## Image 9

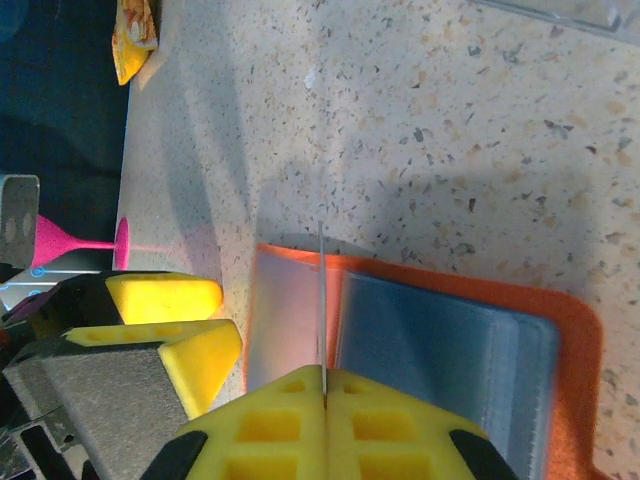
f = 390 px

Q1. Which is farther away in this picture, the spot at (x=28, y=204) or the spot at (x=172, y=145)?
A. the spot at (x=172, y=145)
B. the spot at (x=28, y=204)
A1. A

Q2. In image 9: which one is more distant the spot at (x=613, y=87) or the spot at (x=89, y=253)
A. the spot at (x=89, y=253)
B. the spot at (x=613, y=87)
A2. A

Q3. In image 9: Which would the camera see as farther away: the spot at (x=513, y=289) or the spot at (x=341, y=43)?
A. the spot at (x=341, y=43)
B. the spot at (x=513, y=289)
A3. A

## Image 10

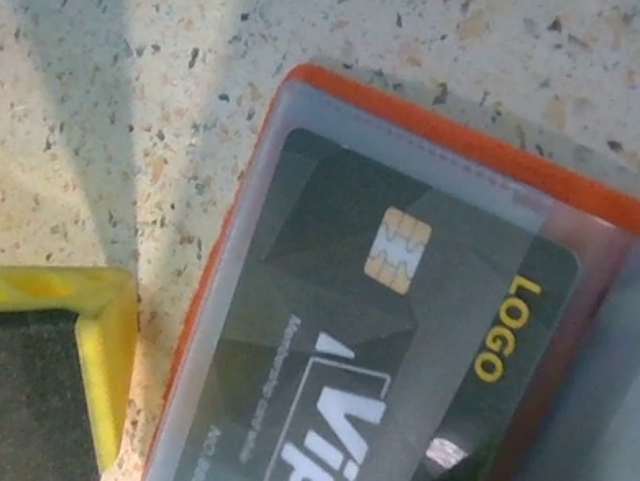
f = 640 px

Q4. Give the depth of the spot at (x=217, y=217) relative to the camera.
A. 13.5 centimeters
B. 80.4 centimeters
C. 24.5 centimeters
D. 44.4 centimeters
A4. A

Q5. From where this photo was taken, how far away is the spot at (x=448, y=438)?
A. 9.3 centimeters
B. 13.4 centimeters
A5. A

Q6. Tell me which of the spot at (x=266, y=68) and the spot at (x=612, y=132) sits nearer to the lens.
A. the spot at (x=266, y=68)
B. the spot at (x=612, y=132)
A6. B

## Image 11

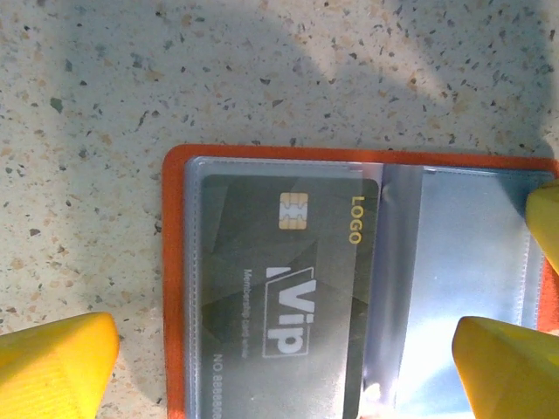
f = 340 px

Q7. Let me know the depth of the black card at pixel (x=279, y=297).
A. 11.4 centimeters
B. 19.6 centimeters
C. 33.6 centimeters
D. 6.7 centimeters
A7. A

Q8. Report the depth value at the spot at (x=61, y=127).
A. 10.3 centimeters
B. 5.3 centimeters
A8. A

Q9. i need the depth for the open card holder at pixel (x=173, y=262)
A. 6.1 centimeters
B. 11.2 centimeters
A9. B

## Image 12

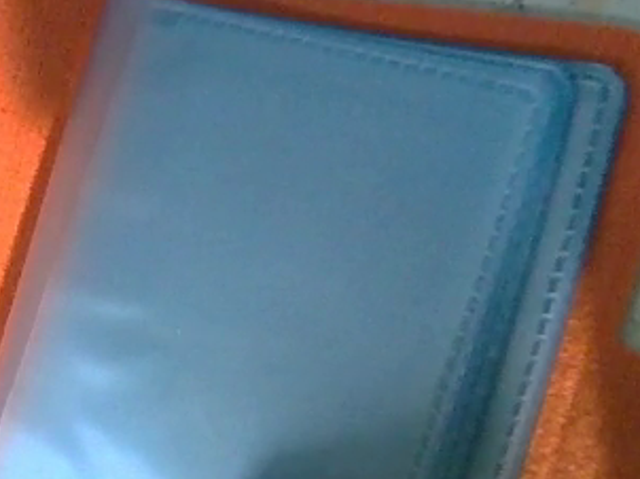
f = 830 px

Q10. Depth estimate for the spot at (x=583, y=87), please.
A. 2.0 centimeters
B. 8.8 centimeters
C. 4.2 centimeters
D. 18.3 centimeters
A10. B

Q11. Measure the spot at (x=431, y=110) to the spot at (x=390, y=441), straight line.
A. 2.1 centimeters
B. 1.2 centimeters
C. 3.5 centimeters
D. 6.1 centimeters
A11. C

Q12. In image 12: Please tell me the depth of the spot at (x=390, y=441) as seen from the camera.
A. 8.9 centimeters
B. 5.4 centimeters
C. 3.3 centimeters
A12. A

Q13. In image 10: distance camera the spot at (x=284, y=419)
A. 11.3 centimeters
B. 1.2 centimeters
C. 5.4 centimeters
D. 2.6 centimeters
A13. A

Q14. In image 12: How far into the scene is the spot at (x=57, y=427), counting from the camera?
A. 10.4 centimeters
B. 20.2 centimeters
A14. A

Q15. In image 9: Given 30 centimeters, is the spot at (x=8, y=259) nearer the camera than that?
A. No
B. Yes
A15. B

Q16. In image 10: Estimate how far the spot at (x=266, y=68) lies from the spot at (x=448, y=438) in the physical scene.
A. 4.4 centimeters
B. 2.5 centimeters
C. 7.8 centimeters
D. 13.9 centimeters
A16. C

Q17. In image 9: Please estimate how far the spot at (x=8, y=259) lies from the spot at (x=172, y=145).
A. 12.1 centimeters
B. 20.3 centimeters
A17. B

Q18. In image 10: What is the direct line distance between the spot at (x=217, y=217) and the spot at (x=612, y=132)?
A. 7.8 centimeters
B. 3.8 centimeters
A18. A

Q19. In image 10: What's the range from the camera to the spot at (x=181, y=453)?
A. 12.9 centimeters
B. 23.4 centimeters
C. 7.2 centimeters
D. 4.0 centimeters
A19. A

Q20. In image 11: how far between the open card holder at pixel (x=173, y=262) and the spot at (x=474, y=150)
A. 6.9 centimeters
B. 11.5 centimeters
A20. B

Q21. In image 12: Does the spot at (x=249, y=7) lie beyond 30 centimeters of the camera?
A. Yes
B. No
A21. B

